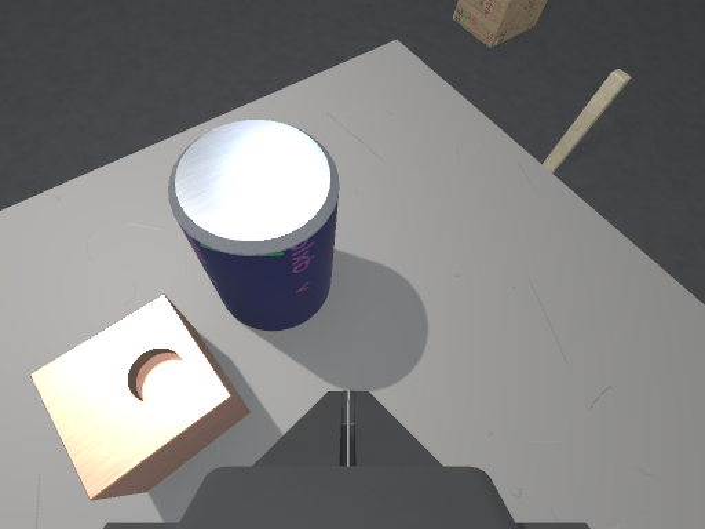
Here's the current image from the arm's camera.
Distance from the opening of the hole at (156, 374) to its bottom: 0.01m
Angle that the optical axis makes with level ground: 63 deg
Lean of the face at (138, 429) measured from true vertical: 90 deg
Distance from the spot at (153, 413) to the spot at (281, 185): 0.11m
